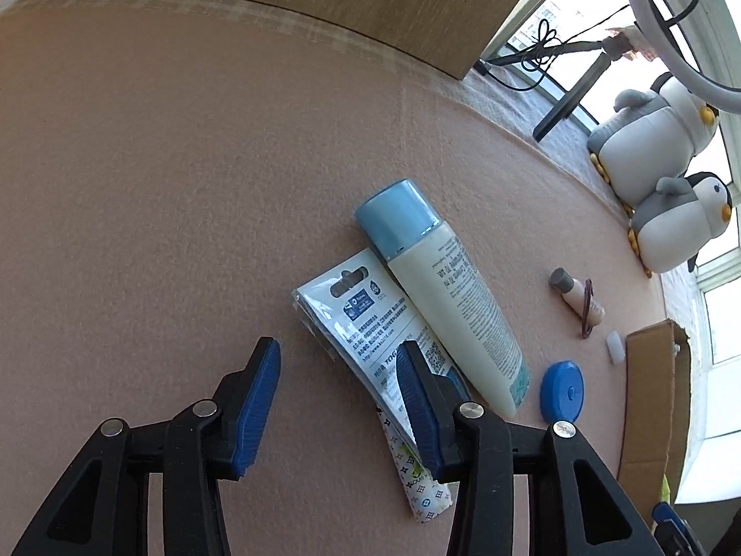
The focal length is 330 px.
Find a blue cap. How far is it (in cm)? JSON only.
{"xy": [396, 216], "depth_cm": 14.9}
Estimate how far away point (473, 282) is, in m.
0.15
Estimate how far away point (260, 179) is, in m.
0.16
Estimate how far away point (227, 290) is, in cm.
13.8
